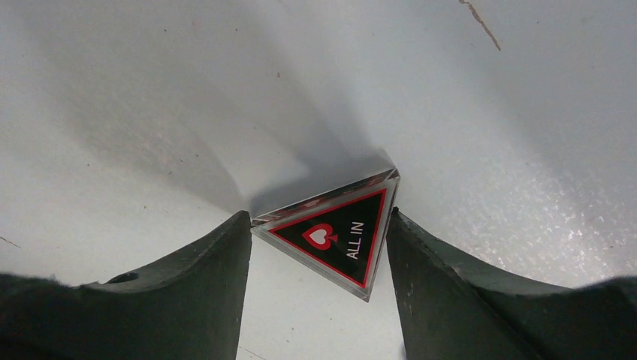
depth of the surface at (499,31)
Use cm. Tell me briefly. Along the camera's viewing axis, the surface at (499,31) is 11.6 cm out.
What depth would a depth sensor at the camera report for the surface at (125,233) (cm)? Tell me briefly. Along the camera's viewing axis, the surface at (125,233) is 16.0 cm out.
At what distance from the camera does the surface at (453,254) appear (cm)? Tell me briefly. The z-distance from the camera to the surface at (453,254) is 9.4 cm.
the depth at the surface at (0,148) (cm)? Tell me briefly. The surface at (0,148) lies at roughly 14.2 cm from the camera.
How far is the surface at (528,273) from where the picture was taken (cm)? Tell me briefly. The range from the camera to the surface at (528,273) is 16.3 cm.
